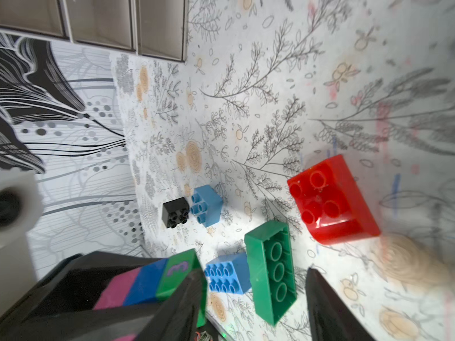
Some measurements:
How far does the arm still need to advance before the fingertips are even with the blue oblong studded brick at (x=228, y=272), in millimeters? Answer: 65 millimeters
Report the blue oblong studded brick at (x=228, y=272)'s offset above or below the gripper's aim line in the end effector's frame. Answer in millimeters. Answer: down by 82 millimeters
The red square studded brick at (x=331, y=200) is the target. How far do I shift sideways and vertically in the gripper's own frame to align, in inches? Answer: right by 1.6 inches, then up by 1.2 inches
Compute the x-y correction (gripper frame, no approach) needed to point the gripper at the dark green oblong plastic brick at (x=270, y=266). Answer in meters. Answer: right by 0.012 meters, then down by 0.036 meters
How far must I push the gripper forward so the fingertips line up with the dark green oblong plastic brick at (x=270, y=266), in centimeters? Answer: 3.6 centimeters
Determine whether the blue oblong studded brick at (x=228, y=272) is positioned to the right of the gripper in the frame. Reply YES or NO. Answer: NO
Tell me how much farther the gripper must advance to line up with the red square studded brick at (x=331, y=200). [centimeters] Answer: 2.0 centimeters
